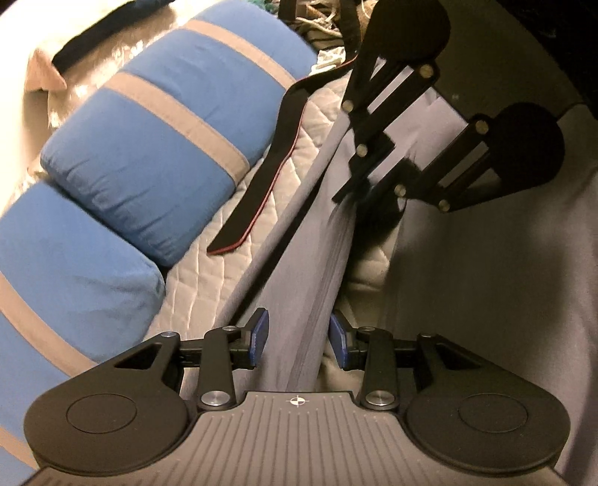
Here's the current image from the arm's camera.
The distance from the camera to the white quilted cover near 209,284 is 32 centimetres.
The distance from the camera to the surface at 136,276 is 35 centimetres.
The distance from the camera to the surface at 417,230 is 19 centimetres.
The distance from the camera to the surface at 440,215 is 18 centimetres.
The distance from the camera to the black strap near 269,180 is 40 centimetres.
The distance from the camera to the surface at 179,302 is 33 centimetres.
